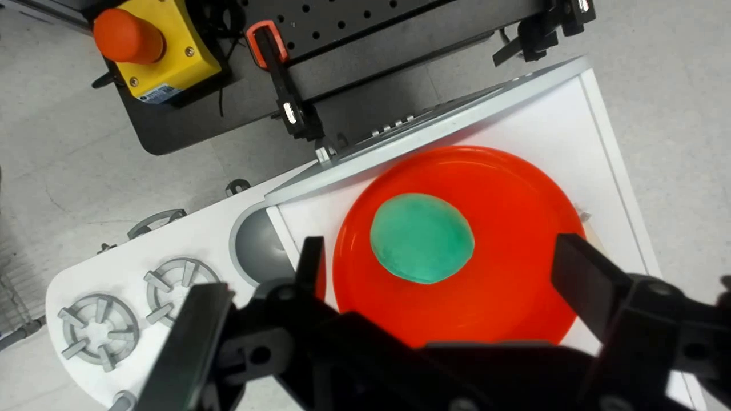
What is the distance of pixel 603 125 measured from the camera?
296 millimetres

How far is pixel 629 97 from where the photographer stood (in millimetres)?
1072

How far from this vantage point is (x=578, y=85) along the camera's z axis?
295 mm

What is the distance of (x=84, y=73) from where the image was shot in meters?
1.117

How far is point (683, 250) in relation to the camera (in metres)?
1.129

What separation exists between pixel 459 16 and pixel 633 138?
0.927m

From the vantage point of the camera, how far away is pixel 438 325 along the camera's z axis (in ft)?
1.072

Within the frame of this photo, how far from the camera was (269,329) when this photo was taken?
0.358ft

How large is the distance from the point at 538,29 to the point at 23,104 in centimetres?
131.4

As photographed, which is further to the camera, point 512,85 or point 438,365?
point 512,85

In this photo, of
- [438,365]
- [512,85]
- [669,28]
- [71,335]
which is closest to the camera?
[438,365]

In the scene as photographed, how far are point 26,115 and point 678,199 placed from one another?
1762mm

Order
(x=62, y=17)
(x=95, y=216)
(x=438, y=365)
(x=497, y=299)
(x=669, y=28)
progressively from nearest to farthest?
(x=438, y=365) → (x=497, y=299) → (x=62, y=17) → (x=669, y=28) → (x=95, y=216)

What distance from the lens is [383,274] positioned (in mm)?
321

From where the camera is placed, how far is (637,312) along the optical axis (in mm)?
100

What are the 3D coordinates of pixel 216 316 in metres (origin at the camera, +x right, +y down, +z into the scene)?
(-0.036, 0.027, 0.102)

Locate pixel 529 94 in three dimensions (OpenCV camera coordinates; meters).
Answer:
(0.102, -0.069, 0.260)

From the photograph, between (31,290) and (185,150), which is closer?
(185,150)

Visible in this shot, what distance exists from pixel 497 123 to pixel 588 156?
2.74 inches

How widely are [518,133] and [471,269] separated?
0.107 metres

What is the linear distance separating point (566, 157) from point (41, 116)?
4.393ft

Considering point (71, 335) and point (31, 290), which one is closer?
point (71, 335)

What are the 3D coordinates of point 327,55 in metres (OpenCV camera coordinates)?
(-0.035, -0.142, 0.397)
